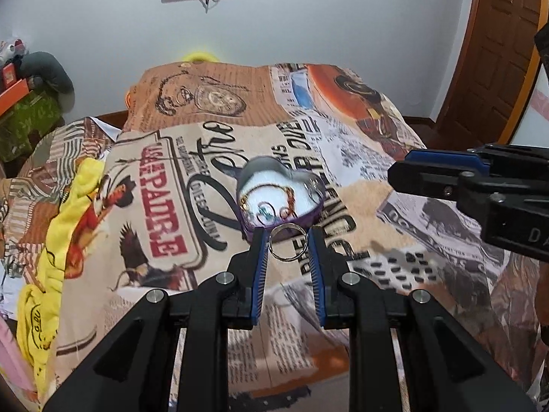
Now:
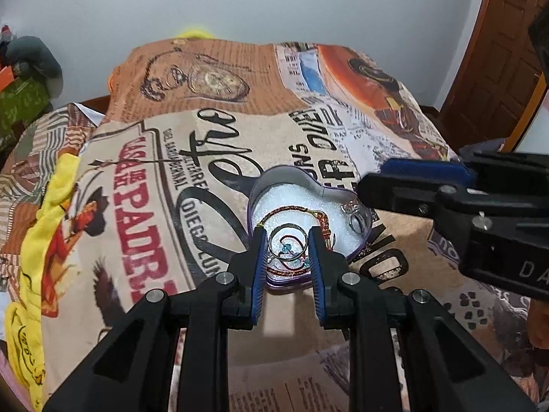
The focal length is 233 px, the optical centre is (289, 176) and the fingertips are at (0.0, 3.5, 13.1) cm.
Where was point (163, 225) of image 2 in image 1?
[177, 198]
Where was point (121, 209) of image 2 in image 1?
[145, 188]
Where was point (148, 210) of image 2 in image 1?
[166, 189]
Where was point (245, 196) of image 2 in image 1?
[237, 180]
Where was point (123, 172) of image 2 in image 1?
[146, 165]
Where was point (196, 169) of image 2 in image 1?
[202, 162]
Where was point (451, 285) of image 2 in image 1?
[398, 245]
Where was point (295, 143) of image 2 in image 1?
[276, 145]
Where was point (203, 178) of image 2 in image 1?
[207, 168]
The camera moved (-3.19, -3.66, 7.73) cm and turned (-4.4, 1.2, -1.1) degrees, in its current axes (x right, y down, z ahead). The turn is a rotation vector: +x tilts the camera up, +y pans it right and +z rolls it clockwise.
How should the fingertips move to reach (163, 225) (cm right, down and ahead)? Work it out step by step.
Same point in image 1: (177, 198)
Lens distortion: too large to triangulate
Depth by eye ≈ 17.6 cm
Right of the camera ≈ -10.8 cm
Down from the camera ≈ 4.2 cm
From the fingertips = (right, down, depth) − fingertips = (-10.8, 4.2, 17.6) − (0.0, 3.5, 13.1) = (-10.8, 0.7, 4.5) cm
Would closing now pinch that exact spot? no
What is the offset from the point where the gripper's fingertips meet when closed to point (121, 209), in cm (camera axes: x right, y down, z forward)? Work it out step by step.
Same point in image 1: (145, 188)
Lens distortion: too large to triangulate
Depth by eye ≈ 16.8 cm
Right of the camera ≈ -15.1 cm
Down from the camera ≈ 3.0 cm
From the fingertips = (right, down, depth) − fingertips = (-15.1, 3.0, 16.8) − (0.0, 3.5, 13.1) = (-15.1, -0.5, 3.7) cm
Would closing now pinch that exact spot? no
